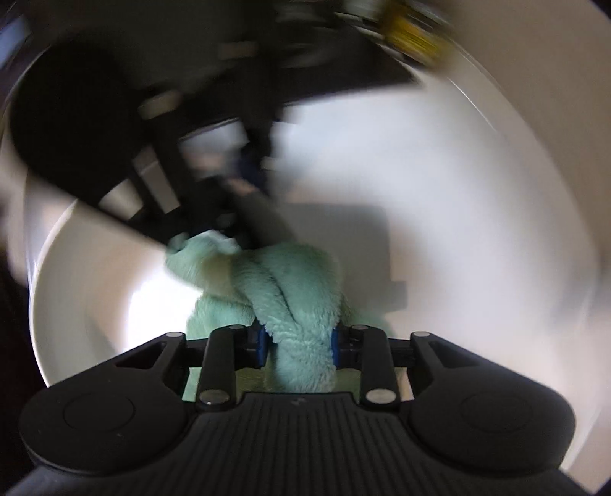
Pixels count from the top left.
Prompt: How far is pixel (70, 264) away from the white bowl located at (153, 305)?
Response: 9.4cm

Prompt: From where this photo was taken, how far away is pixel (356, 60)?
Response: 31.5cm

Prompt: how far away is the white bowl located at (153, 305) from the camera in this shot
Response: 19.3cm

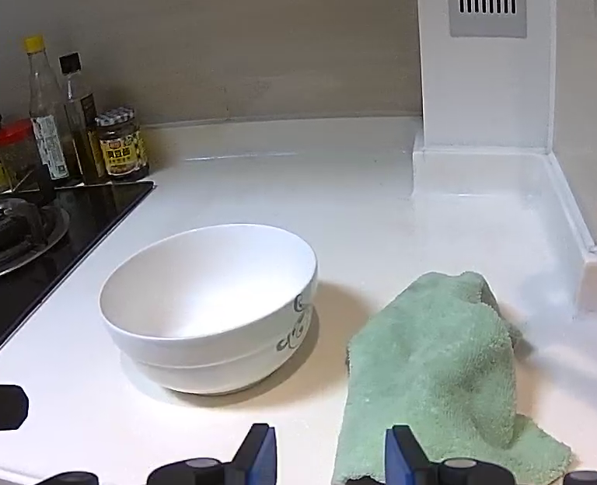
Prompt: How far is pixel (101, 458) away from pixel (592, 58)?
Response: 47.6cm

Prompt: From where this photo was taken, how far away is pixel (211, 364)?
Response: 35.7cm

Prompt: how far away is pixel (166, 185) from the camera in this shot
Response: 80.0cm

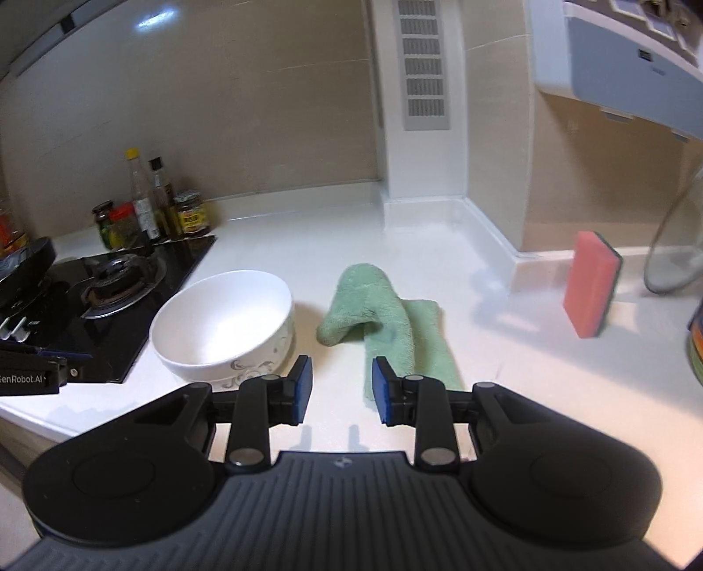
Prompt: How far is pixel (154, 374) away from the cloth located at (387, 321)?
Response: 29.1cm

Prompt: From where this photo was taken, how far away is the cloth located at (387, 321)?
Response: 30.3cm

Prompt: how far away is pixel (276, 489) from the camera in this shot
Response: 4.9cm

